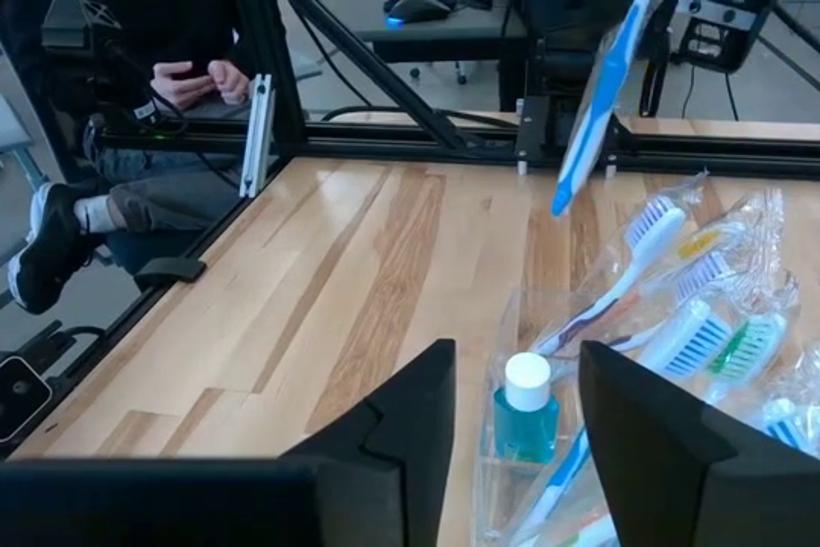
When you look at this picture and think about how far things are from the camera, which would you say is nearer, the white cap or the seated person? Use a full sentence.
In this photo, of the white cap and the seated person, the one closer to the camera is the white cap.
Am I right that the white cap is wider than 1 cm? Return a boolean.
true
